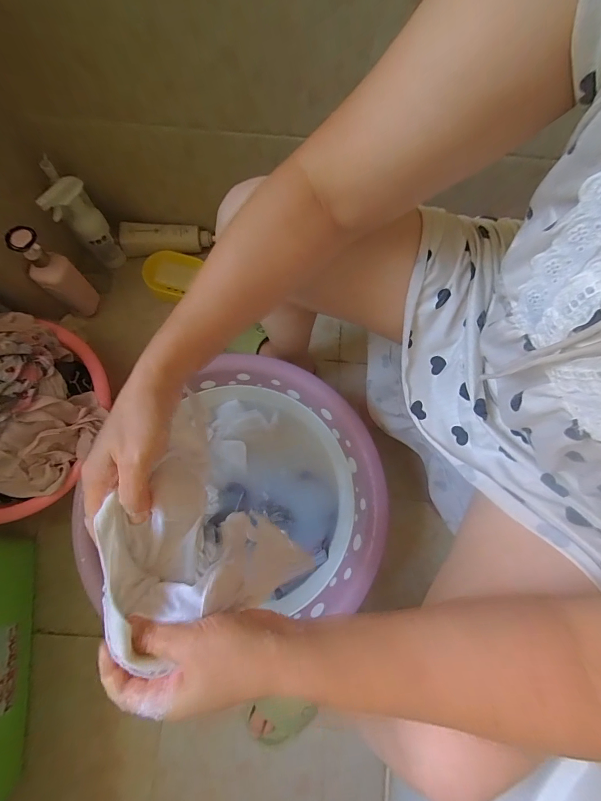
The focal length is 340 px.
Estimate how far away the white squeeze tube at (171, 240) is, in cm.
84.0
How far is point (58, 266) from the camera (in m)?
0.686
